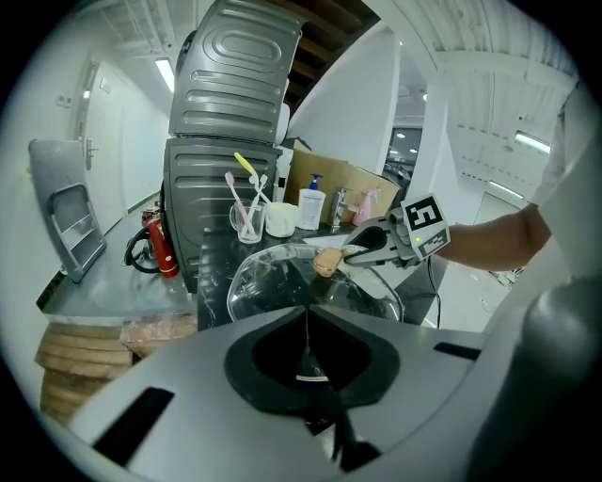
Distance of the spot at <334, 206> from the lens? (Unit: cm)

By my estimate, the spot at <334, 206> is 59.6 cm from the camera.

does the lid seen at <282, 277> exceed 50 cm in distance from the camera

No.

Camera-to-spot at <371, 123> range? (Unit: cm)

Seen from the camera, the spot at <371, 123> lies at a depth of 96.0 cm.

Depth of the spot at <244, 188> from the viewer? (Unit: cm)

Seen from the camera, the spot at <244, 188> lies at a depth of 63.5 cm.

